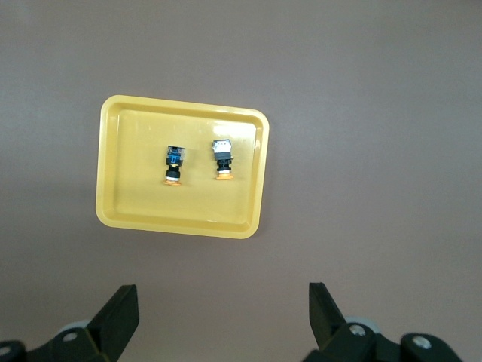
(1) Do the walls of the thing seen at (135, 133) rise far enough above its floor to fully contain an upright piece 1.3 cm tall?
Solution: Yes
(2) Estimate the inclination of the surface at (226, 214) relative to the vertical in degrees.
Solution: Approximately 89°
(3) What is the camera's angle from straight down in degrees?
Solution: Approximately 6°
